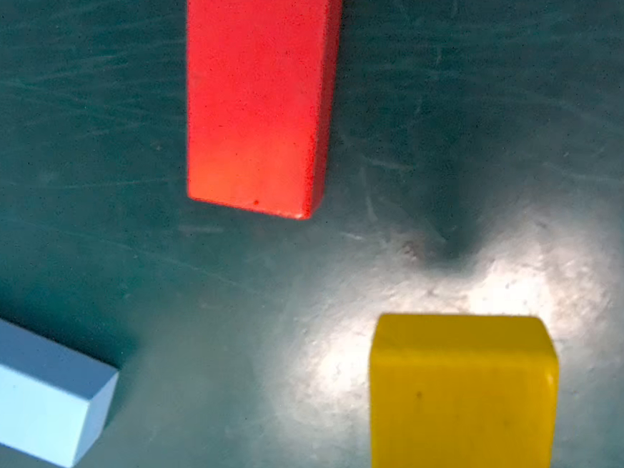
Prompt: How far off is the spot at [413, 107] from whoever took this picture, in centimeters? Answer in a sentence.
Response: The estimated depth of the spot at [413, 107] from the camera is 12.3cm.

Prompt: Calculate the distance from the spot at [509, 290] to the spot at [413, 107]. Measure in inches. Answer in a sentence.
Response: From the spot at [509, 290] to the spot at [413, 107] it is 2.2in.

